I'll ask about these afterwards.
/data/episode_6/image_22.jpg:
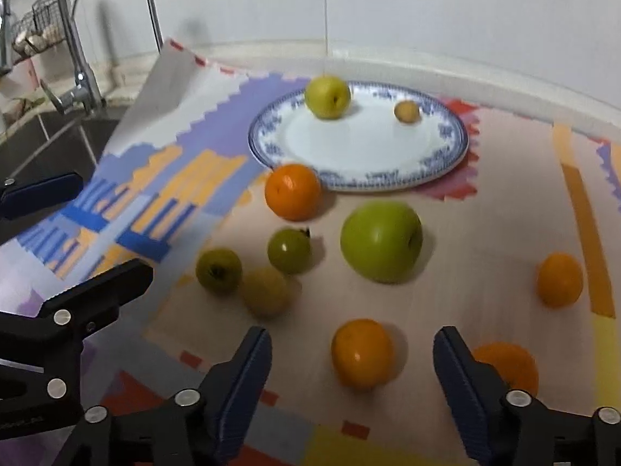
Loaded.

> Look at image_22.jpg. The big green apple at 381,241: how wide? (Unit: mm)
about 48 millimeters
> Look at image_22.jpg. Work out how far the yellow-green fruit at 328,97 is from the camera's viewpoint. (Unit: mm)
about 319 millimeters
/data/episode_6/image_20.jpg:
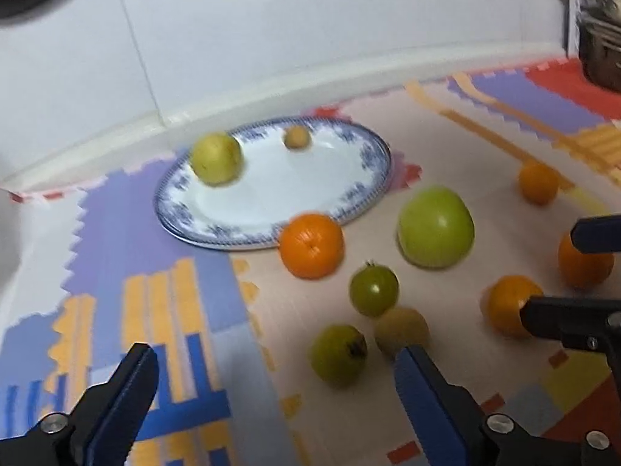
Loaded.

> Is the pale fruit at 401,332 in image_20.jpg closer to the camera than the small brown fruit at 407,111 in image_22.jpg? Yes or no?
yes
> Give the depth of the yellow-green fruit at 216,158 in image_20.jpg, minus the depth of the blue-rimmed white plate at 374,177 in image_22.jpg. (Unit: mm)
62 millimeters
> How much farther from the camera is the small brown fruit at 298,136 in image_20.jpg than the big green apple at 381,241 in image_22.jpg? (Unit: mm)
183 millimeters
